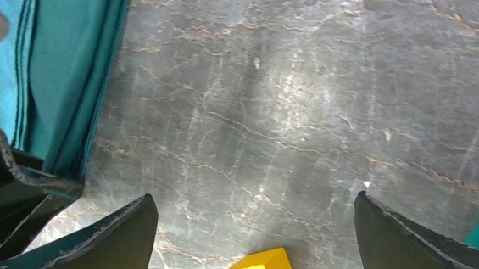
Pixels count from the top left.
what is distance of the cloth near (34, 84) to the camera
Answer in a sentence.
In this image, the depth of the cloth near (34, 84) is roughly 25.8 centimeters.
